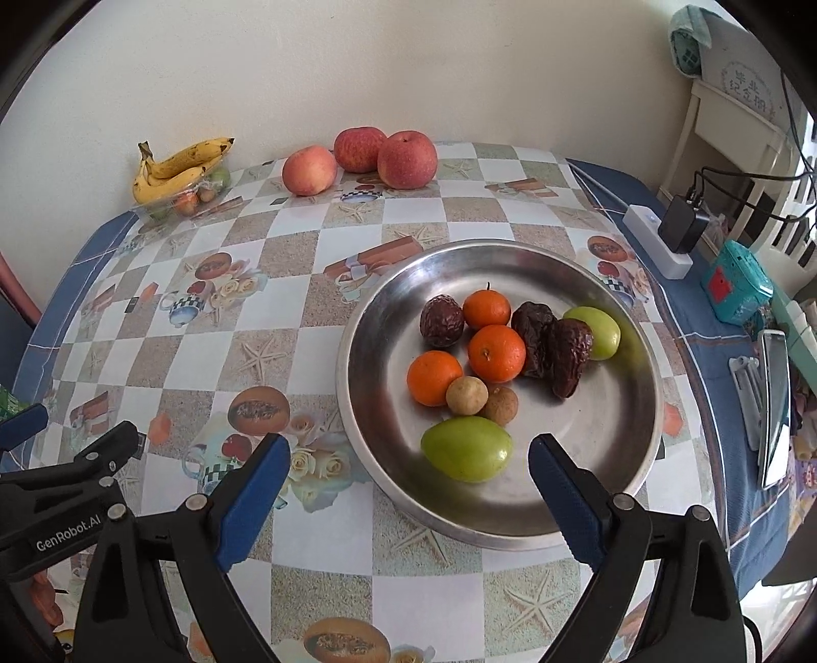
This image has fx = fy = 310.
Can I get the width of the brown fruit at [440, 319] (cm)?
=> 3.2 cm.
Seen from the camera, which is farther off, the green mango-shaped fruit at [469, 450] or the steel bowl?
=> The steel bowl.
